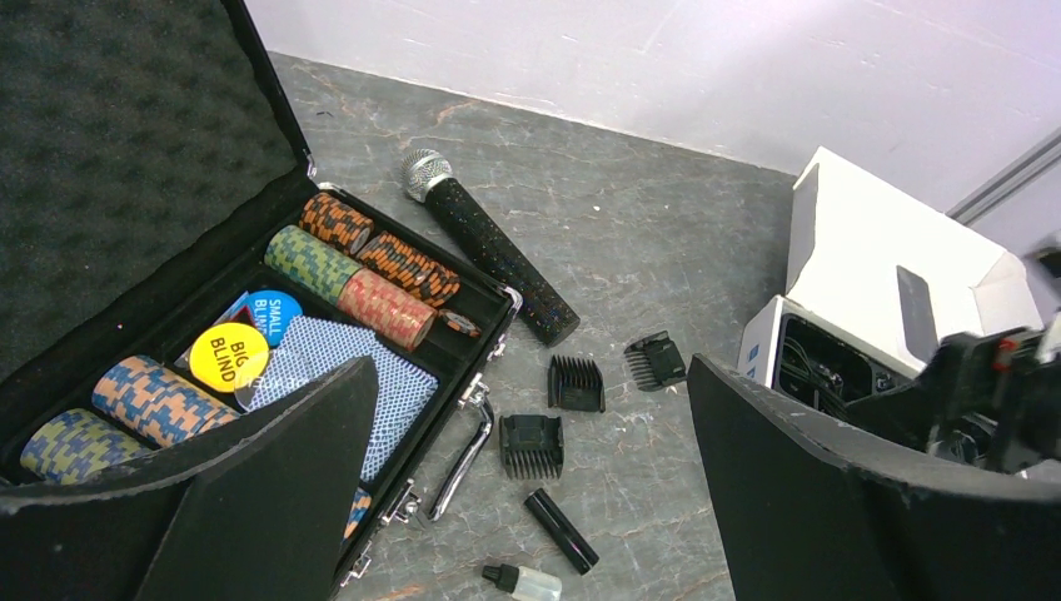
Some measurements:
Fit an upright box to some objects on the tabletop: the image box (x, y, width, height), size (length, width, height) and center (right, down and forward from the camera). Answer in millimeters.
- black clipper guard comb: [499, 414, 64, 66]; [51, 47, 17]; [-1, 115, 423] mm
- black microphone: [402, 149, 179, 198]; [222, 36, 44]; [-44, -45, 502] mm

